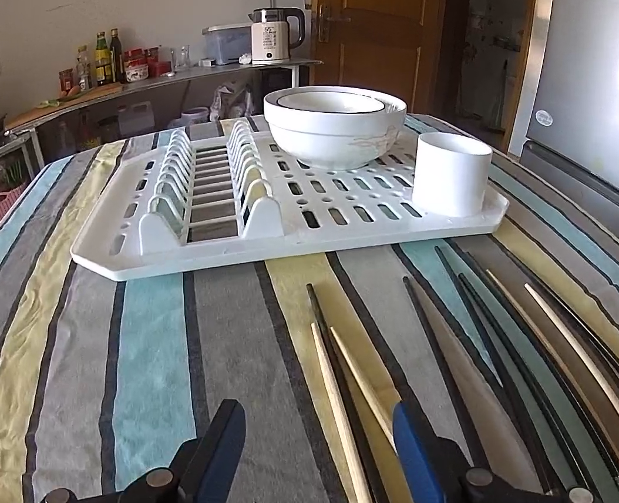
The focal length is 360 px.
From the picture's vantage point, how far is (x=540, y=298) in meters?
0.231

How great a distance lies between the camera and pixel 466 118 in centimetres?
329.5

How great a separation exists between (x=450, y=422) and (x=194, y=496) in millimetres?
136

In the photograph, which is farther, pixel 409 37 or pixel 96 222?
pixel 409 37

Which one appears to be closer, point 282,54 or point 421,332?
point 421,332

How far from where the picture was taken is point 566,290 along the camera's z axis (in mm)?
245

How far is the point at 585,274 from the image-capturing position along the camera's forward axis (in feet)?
0.871

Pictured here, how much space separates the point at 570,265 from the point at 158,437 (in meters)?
0.354

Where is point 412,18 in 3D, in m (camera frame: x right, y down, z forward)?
(0.504, -1.232, 1.533)

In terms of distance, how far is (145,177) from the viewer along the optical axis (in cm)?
38.4

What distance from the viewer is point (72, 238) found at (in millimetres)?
294

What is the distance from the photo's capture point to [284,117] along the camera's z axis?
1.116ft

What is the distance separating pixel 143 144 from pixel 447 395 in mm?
535

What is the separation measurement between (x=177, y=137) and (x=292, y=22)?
1143mm

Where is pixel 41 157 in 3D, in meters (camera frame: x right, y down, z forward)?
(-0.913, -0.368, 0.965)

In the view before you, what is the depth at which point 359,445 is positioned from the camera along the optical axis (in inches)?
5.69

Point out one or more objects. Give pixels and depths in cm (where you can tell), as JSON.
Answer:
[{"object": "white dish rack", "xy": [289, 208]}, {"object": "orange door", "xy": [378, 2]}, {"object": "white cup", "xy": [451, 173], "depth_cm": 28.3}]

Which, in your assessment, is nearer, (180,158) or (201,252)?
(201,252)
